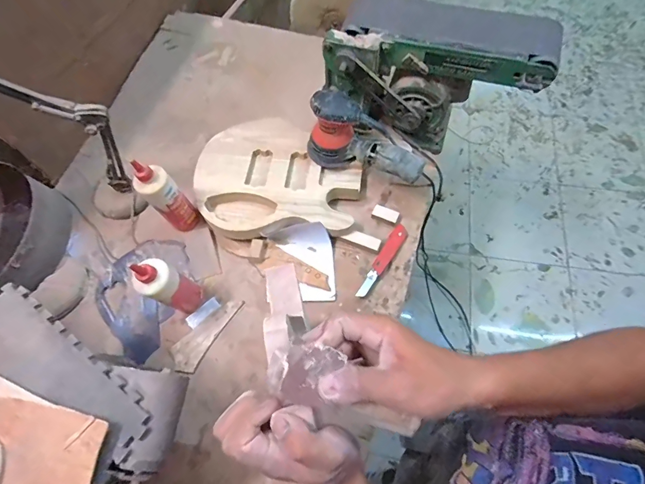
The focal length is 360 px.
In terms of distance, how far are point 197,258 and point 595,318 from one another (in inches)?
58.29

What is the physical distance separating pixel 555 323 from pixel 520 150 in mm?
792

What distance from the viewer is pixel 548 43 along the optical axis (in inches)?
25.00

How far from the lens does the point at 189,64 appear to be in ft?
3.426

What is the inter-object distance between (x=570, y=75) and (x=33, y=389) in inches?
93.18

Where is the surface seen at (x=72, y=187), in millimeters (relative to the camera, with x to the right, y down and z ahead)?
(-621, -136, 897)

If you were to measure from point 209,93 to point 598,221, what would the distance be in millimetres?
1616

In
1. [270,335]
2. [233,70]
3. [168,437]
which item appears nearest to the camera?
[270,335]

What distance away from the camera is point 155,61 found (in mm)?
1070

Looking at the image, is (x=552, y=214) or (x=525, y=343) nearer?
(x=525, y=343)

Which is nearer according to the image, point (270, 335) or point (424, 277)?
point (270, 335)

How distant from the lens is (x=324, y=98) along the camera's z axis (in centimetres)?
74.2

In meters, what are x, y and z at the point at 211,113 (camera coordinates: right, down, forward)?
(-0.314, -0.363, 1.021)

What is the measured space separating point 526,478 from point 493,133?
1702 mm

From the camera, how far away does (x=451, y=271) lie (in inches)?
58.76

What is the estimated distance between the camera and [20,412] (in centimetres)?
43.9

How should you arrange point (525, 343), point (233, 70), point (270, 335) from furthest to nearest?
point (525, 343) > point (233, 70) > point (270, 335)

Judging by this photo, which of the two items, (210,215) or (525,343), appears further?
(525,343)

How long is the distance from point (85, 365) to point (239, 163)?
530 mm

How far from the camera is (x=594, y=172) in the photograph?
5.351 feet

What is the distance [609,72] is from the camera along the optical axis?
1.826 meters

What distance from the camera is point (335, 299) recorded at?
2.504 feet

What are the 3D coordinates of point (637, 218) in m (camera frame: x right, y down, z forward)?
(1.330, -0.099, 1.528)
